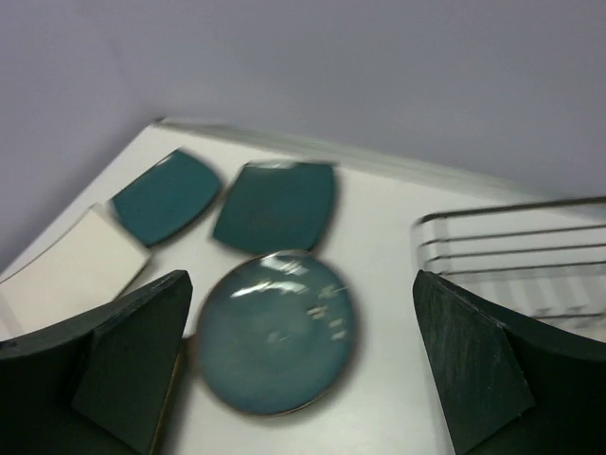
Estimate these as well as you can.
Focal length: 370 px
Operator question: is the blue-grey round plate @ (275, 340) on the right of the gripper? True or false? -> False
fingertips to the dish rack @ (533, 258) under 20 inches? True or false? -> True
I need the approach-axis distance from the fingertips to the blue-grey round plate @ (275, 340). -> 11.0 centimeters
